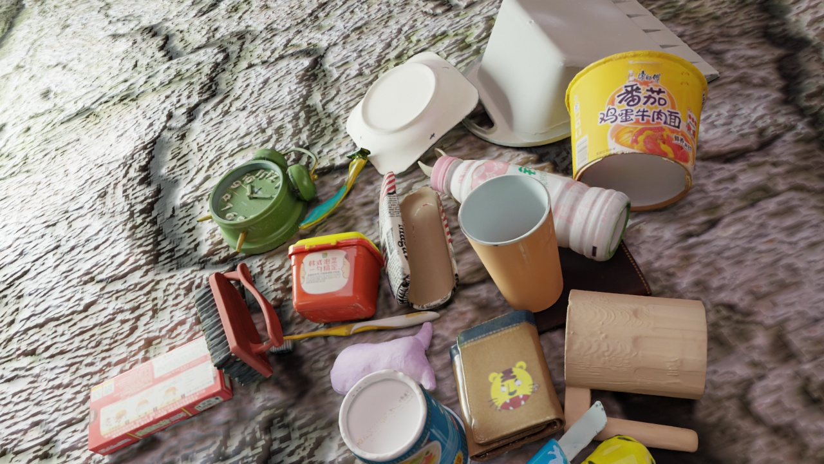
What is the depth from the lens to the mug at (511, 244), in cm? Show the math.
Edges: (516, 174), (516, 309)
Actual size across the view ≈ 12.2 cm
Size in the image = 309 − 174 = 135 px
Focal length ≈ 590 px
Distance = focal length × actual size ÷ size in the image = 590 × 12.2 ÷ 135 = 53.3 cm
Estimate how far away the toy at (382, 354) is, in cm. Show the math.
Edges: (330, 376), (433, 370)
Actual size across the view ≈ 10.1 cm
Size in the image = √((433 − 330)² + (376 − 370)²) = 103 px
Distance = focal length × actual size ÷ size in the image = 590 × 10.1 ÷ 103 = 57.9 cm
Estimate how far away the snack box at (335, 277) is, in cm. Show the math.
Edges: (290, 262), (384, 262)
Actual size across the view ≈ 9.9 cm
Size in the image = 384 − 290 = 94 px
Distance = focal length × actual size ÷ size in the image = 590 × 9.9 ÷ 94 = 62.1 cm
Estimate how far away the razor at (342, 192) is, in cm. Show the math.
Edges: (364, 148), (308, 228)
Actual size across the view ≈ 12.1 cm
Size in the image = √((364 − 308)² + (228 − 148)²) = 98 px
Distance = focal length × actual size ÷ size in the image = 590 × 12.1 ÷ 98 = 72.8 cm
